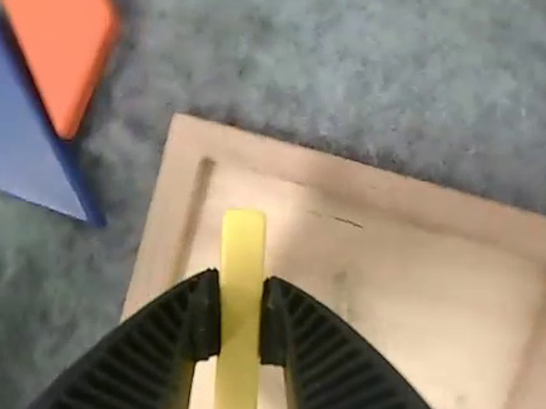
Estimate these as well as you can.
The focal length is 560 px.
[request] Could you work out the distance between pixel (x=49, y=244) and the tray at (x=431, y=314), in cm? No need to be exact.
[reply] ~11 centimetres
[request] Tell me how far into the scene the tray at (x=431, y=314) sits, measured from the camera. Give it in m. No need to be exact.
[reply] Around 0.16 metres.
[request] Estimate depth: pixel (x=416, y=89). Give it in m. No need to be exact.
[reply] About 0.15 metres from the camera.
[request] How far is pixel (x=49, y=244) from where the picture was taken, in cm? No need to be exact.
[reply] About 17 centimetres.
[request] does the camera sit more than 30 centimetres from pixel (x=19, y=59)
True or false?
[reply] false
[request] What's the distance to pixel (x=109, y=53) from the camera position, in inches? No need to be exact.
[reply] The depth is 6 inches.
